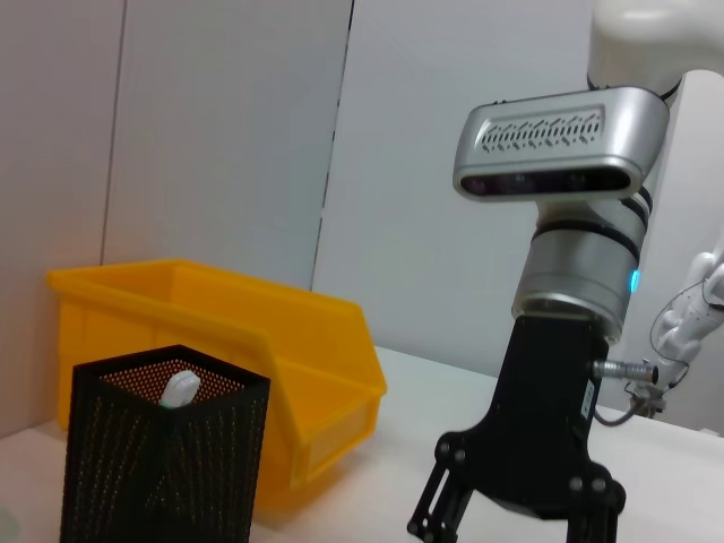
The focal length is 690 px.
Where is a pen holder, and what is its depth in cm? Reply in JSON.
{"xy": [156, 474], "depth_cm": 31.9}
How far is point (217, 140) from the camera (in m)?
0.669
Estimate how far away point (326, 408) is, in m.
0.545
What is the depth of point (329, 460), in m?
0.465
